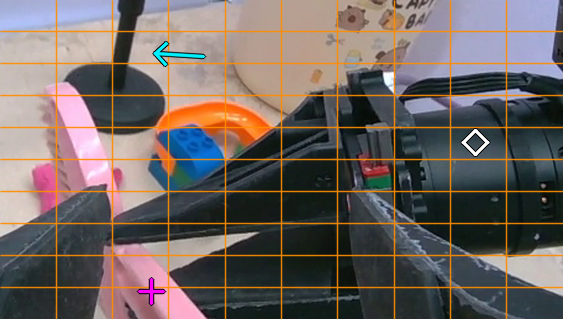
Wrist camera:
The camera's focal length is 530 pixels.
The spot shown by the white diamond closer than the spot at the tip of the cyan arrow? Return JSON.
{"estimate": true}
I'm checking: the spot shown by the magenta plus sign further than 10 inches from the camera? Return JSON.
{"estimate": false}
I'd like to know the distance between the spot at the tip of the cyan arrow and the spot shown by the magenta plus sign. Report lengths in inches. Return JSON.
{"estimate_in": 21.7}
